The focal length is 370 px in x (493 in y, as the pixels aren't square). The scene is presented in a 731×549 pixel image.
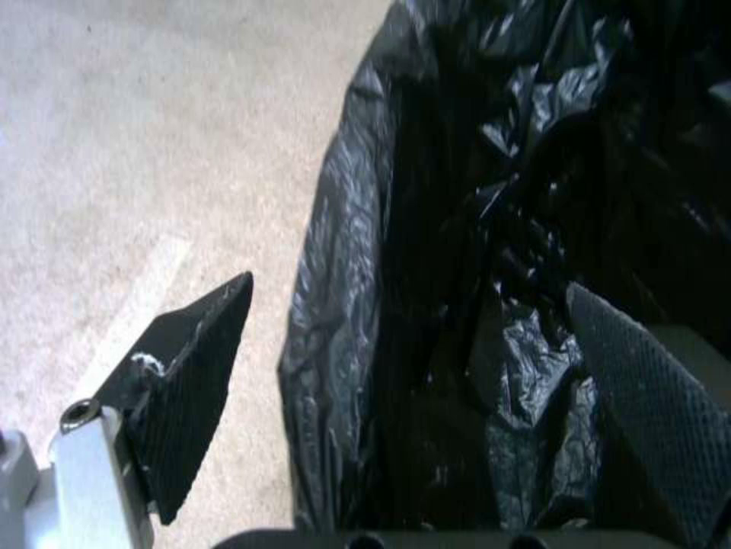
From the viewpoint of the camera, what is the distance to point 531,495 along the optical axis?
293mm

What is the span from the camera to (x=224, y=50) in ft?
1.76

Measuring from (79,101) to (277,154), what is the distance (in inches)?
12.91

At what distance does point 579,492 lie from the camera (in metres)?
0.29

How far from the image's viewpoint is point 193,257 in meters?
0.42

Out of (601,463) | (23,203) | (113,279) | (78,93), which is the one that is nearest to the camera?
(601,463)

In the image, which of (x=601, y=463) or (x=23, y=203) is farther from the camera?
(x=23, y=203)

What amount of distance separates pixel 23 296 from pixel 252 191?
0.28 m

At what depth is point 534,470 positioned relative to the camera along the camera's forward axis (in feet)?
0.98

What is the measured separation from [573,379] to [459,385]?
9.3cm

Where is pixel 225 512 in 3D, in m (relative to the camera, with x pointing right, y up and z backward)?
(-0.122, -0.150, -0.324)

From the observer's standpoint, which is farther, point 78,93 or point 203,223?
point 78,93

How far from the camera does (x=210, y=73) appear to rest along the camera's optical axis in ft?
1.72

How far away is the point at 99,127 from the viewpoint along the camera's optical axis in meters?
0.51

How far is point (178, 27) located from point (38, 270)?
0.33 metres

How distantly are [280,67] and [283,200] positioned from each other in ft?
0.56

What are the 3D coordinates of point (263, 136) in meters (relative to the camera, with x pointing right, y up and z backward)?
(-0.129, 0.136, -0.470)

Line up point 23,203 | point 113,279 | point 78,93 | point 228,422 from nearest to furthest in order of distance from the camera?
1. point 228,422
2. point 113,279
3. point 23,203
4. point 78,93

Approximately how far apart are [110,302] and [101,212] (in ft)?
0.34

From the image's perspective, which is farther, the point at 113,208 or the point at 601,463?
the point at 113,208

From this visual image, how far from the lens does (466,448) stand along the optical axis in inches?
12.01

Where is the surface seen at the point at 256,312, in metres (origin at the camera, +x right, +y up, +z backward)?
(-0.113, -0.025, -0.387)

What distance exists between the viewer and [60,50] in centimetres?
58.6
